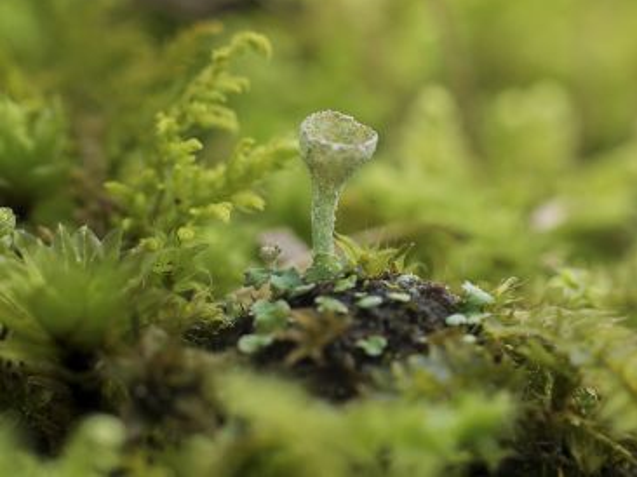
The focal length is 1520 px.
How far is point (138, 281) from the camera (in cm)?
13.3
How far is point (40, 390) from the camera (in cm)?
13.2
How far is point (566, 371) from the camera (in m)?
0.130
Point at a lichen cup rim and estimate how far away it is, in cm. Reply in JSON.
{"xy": [338, 138], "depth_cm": 13.7}
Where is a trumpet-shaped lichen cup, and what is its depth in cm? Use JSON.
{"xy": [331, 171], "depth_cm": 13.7}
